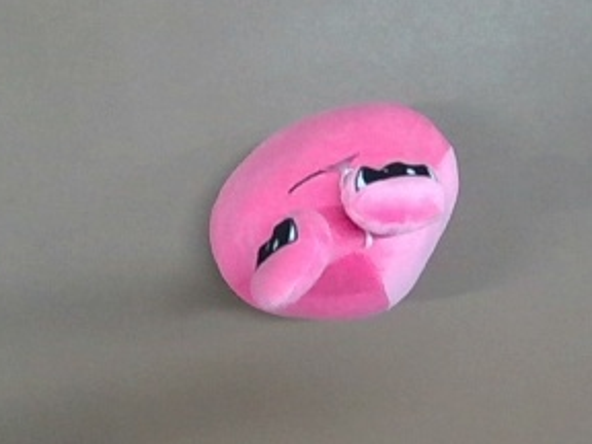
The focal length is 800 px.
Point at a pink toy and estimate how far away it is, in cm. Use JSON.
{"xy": [331, 216], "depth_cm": 48.0}
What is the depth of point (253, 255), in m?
0.516
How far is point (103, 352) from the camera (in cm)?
67.0
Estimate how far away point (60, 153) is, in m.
0.636
